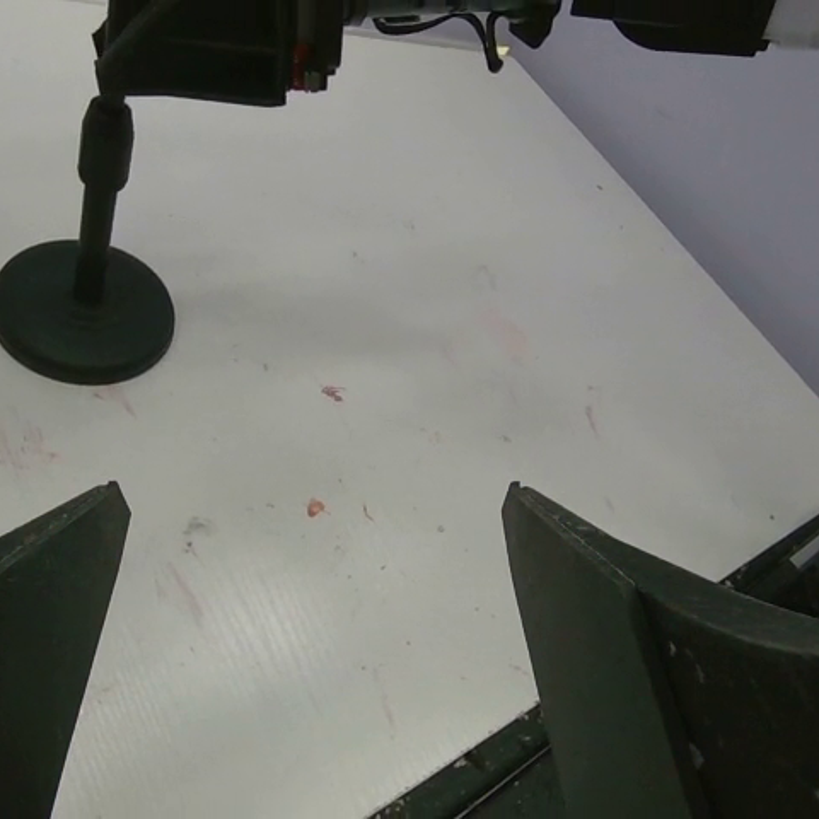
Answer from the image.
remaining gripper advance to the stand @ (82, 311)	22.9 cm
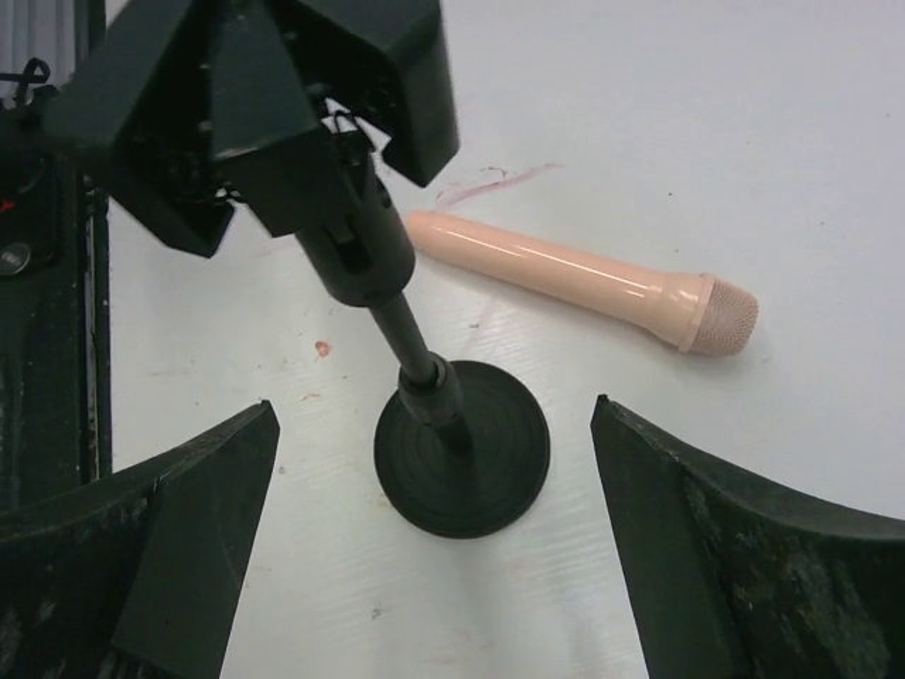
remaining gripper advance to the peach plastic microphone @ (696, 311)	13.8 cm
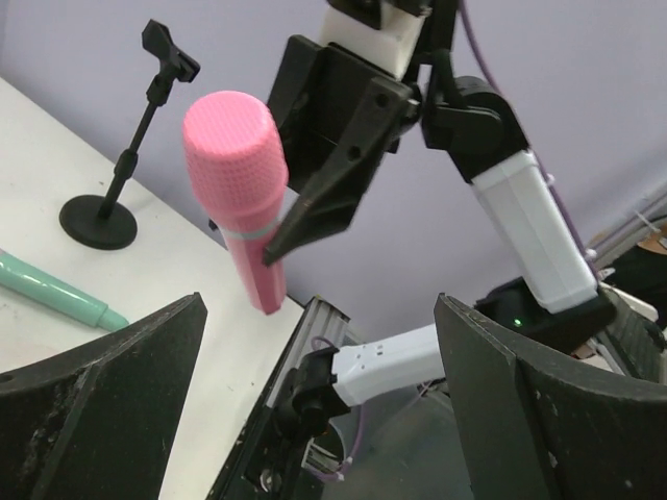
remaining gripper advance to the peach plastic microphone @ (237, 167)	5.2 cm
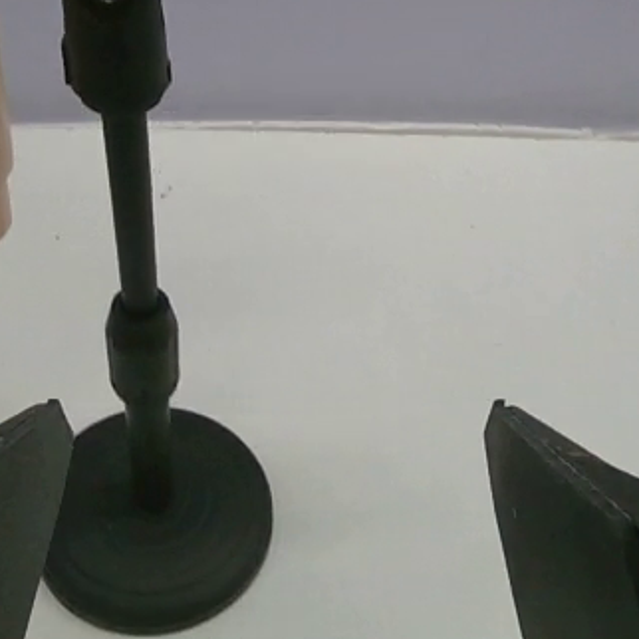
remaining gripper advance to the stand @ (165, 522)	7.6 cm
